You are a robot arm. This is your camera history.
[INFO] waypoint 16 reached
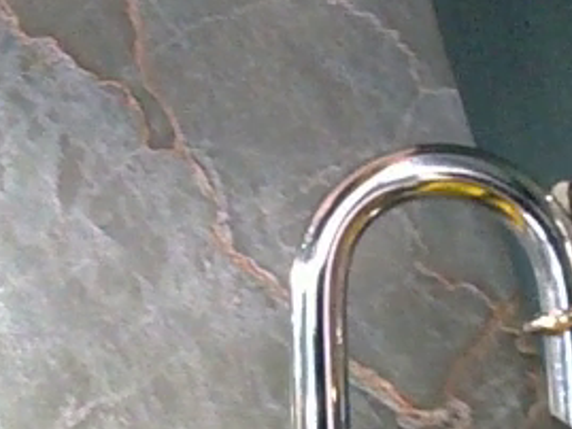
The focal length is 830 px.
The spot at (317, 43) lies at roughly 0.122m from the camera.
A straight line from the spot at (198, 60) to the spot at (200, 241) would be 0.027m long.
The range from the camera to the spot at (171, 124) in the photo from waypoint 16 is 0.121m.
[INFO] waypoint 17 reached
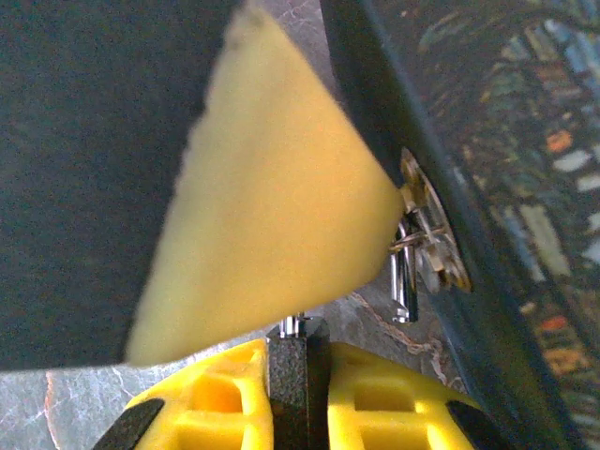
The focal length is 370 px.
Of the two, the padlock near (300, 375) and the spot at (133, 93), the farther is the padlock near (300, 375).
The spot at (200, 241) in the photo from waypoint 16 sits 0.117m from the camera.
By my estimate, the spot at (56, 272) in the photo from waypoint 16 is 0.118m from the camera.
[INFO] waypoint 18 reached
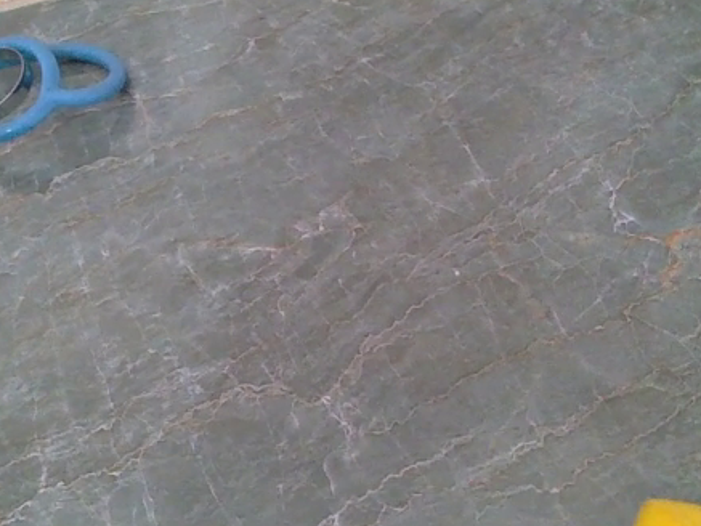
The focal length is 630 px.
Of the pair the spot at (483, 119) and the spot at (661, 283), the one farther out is the spot at (483, 119).
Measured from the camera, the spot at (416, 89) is 0.317m away.
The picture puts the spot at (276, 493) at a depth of 0.222m.
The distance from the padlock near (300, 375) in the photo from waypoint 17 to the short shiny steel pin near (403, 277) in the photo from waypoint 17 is 0.027m.
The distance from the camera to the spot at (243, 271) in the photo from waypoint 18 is 0.272m.
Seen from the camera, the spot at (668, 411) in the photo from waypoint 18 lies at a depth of 0.225m.
